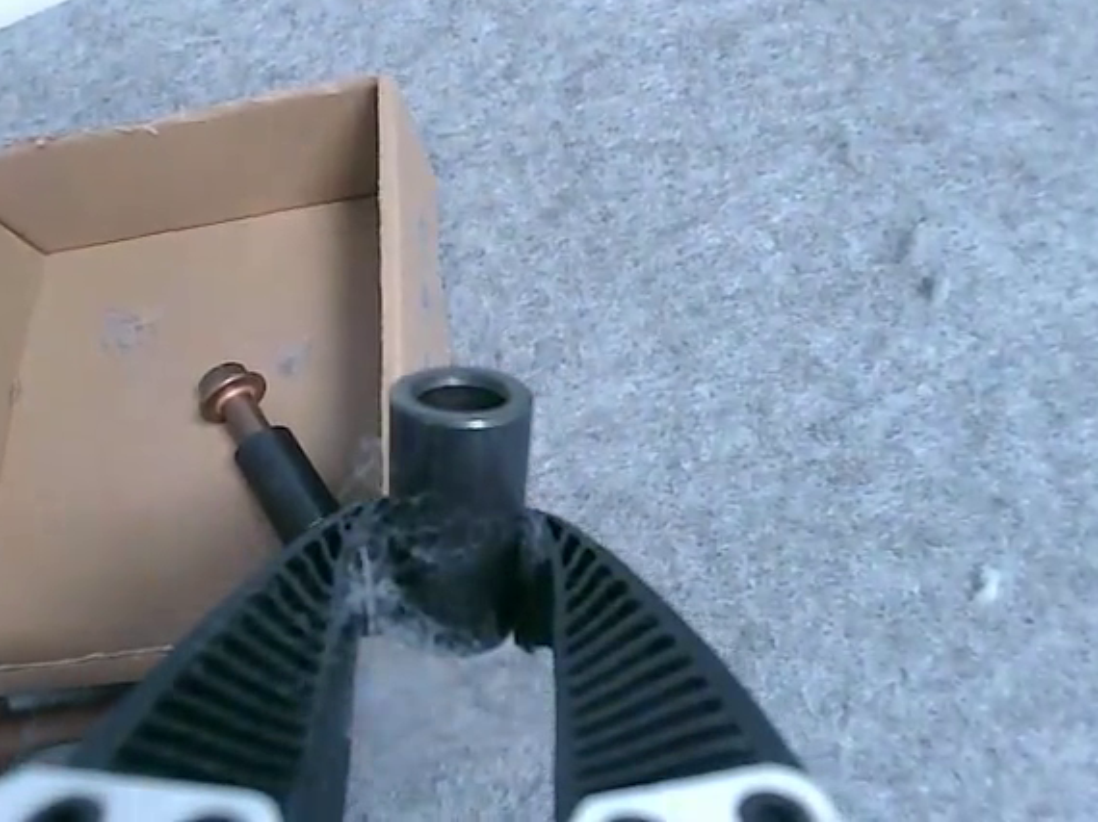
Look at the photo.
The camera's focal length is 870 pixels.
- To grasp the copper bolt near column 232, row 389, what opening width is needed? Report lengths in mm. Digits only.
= 17
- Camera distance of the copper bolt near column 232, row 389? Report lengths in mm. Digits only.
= 258
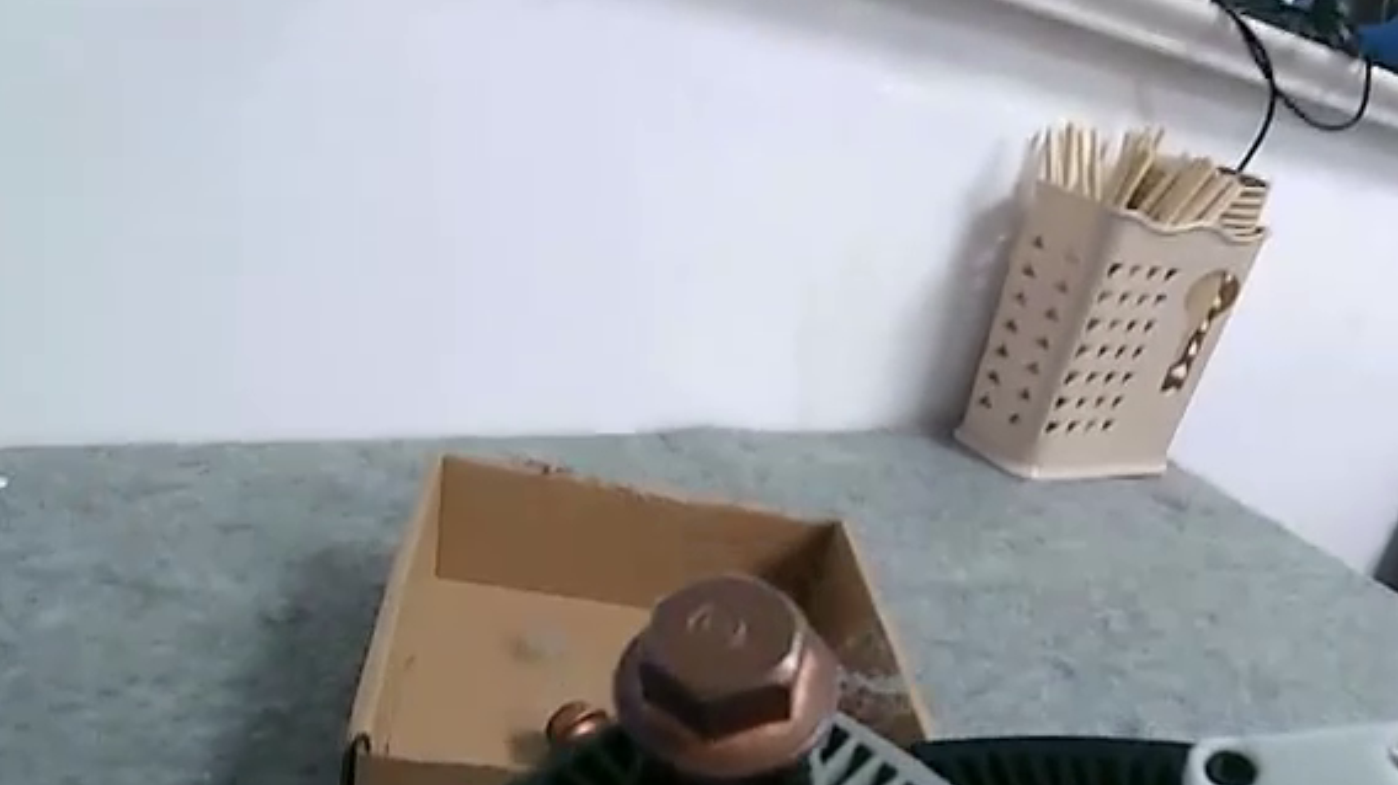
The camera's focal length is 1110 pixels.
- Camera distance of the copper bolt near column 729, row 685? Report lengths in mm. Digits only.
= 100
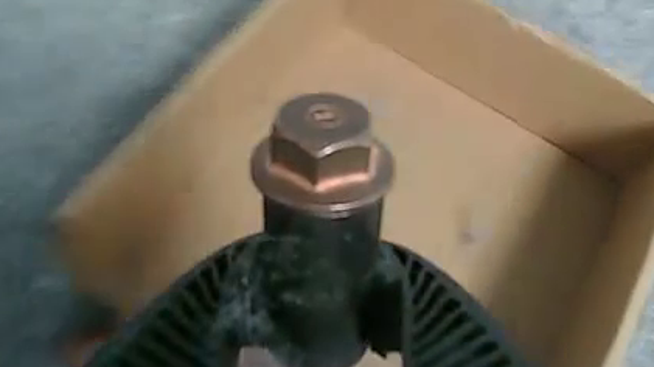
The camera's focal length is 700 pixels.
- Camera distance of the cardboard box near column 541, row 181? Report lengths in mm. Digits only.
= 283
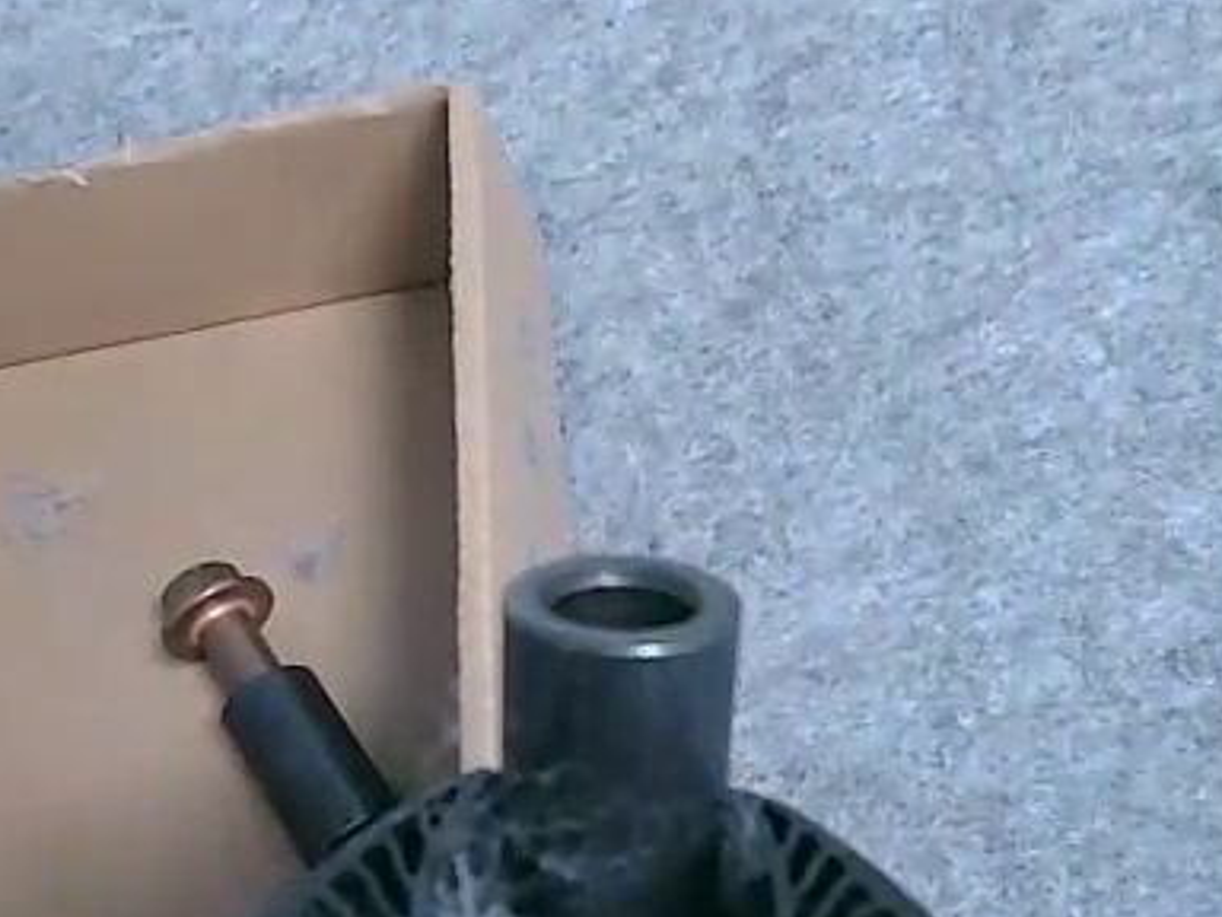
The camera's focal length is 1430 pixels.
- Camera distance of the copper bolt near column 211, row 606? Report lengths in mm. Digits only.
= 258
